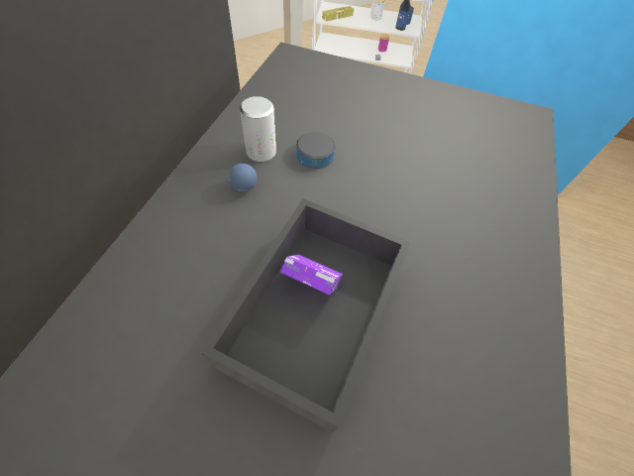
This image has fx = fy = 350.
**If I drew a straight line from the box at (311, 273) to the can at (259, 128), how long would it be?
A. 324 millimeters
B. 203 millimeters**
A

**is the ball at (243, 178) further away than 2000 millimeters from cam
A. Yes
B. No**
B

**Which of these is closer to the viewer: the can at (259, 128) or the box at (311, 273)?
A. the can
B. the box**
B

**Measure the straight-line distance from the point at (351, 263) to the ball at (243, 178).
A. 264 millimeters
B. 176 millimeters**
A

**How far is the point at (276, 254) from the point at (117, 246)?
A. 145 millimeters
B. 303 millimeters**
B

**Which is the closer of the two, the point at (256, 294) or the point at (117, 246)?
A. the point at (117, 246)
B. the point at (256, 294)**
B

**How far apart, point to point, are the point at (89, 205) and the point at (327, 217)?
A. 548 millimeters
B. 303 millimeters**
A

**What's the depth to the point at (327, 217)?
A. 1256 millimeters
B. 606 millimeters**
B

